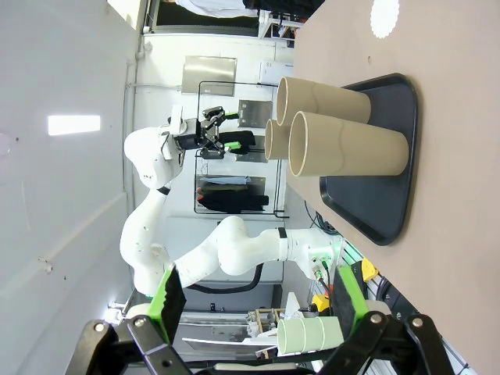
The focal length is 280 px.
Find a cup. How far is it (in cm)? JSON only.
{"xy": [326, 146], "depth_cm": 32.8}
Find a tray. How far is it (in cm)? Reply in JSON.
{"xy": [372, 202], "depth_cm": 44.8}
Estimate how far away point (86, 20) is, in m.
2.28
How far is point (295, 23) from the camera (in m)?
2.68
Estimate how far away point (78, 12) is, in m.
2.08
